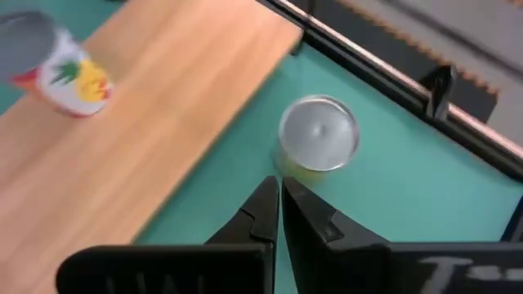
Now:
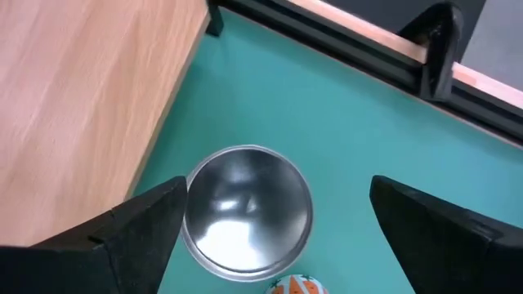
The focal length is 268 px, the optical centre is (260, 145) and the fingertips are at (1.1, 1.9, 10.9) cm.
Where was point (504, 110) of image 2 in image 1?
[479, 136]
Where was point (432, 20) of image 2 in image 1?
[437, 73]
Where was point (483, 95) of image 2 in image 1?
[466, 125]
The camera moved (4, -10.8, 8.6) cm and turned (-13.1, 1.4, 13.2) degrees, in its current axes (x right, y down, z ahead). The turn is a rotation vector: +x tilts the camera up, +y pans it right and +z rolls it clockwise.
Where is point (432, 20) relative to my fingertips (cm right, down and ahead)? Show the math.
In image 1: (437, 73)
Lens distortion: small
Without the rotation = (437, 73) rotated by (13.1, -1.4, -13.2) degrees = (417, -40)
Parallax in y = -40 − 20 = -60 px
Pixels from centre = -40 − 145 = -185 px
Depth = (focal length × move down − pixels from centre × move ahead) ÷ parallax = (268 × (-10.8) − (-185) × 8.6) ÷ (-60) = (-2894.4 − (-1591)) ÷ (-60) = -1303.4 ÷ (-60) = 21.7 cm
Right of the camera ≈ 14.2 cm
Down from the camera ≈ -10.3 cm
Offset = (right, down, depth) − fingertips = (14.2, -10.3, 21.7) − (1.1, 1.9, 10.9) = (13.1, -12.2, 10.8) cm
If I closed now, would that point be between the fingertips? no
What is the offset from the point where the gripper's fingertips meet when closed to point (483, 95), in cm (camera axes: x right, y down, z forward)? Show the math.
In image 1: (466, 125)
Lens distortion: small
Without the rotation = (466, 125) rotated by (13.1, -1.4, -13.2) degrees = (451, 14)
Parallax in y = 14 − 95 = -81 px
Pixels from centre = 14 − 145 = -131 px
Depth = (focal length × move down − pixels from centre × move ahead) ÷ parallax = (268 × (-10.8) − (-131) × 8.6) ÷ (-81) = (-2894.4 − (-1126.6)) ÷ (-81) = -1767.8 ÷ (-81) = 21.8 cm
Right of the camera ≈ 18.5 cm
Down from the camera ≈ -4.1 cm
Offset = (right, down, depth) − fingertips = (18.5, -4.1, 21.8) − (1.1, 1.9, 10.9) = (17.4, -6.0, 10.9) cm
If I closed now, would that point be between the fingertips? no
